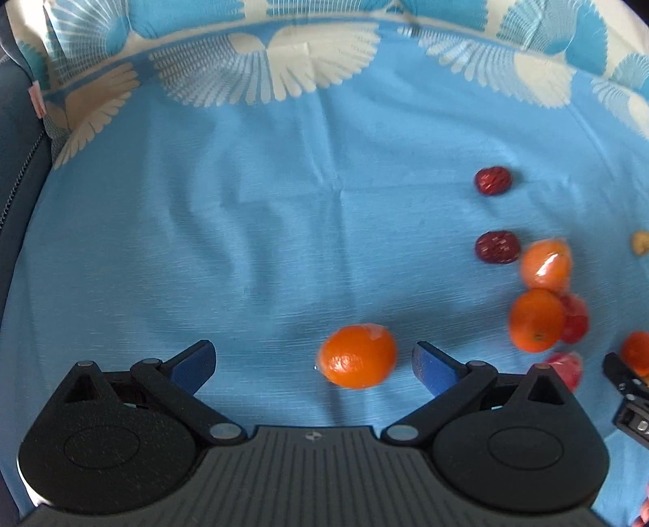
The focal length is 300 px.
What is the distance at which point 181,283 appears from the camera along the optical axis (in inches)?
7.14

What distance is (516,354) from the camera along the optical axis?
15.1 cm

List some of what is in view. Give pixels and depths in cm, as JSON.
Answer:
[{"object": "orange", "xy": [357, 356], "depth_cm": 13.9}, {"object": "blue cloth", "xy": [243, 223], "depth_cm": 19.4}]

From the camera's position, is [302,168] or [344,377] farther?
[302,168]

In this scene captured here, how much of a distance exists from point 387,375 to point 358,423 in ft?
0.106

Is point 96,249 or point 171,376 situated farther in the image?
point 96,249

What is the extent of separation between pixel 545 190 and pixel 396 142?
0.134m

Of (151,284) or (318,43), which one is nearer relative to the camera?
(151,284)

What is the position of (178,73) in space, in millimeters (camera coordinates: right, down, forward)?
(-157, -224, 264)

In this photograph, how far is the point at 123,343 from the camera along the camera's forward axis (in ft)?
0.547

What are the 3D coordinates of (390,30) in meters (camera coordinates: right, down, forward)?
(0.085, -0.276, 0.257)

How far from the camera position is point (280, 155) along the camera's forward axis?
21.2cm

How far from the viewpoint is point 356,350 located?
140 mm

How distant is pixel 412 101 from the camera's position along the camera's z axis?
227 mm

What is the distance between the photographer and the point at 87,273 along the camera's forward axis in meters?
0.186

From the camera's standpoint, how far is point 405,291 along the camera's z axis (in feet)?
0.563

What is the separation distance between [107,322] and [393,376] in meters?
0.190

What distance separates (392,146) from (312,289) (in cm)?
12.5
